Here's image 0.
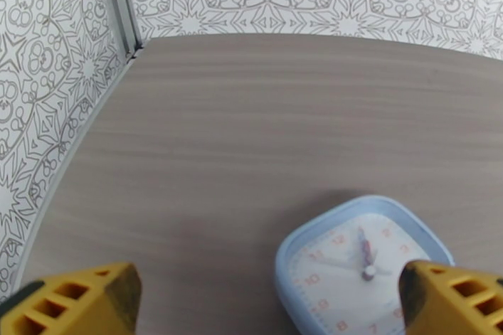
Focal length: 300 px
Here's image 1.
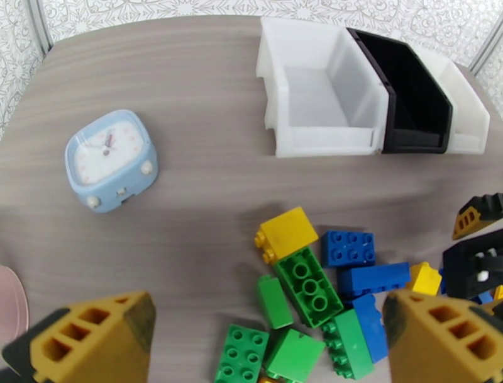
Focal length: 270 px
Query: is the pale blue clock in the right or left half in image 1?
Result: left
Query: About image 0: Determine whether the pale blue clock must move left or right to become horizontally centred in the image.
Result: left
